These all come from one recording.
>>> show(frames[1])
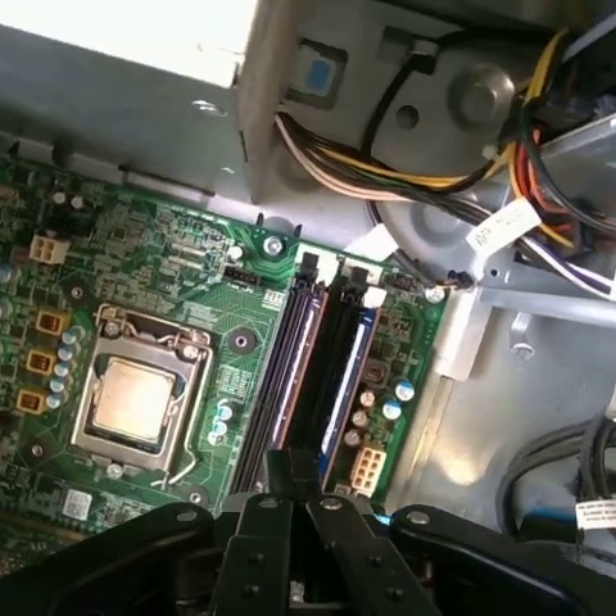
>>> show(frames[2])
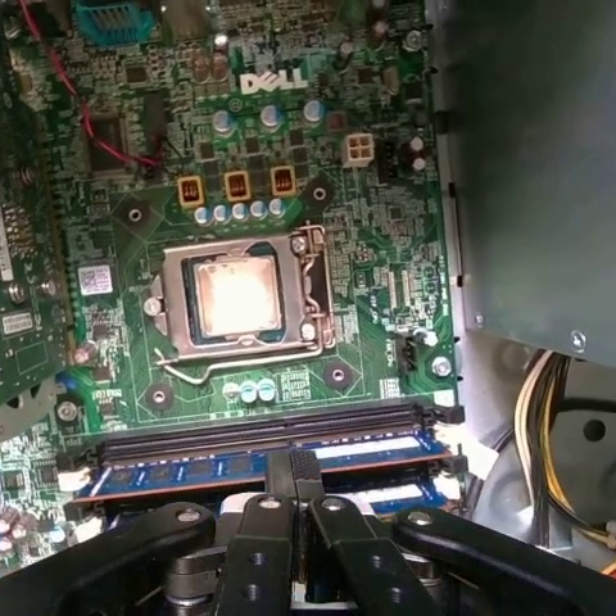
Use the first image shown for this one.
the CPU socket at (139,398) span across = 5.1 centimeters.
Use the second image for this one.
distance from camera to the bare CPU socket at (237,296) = 20.4 centimeters.
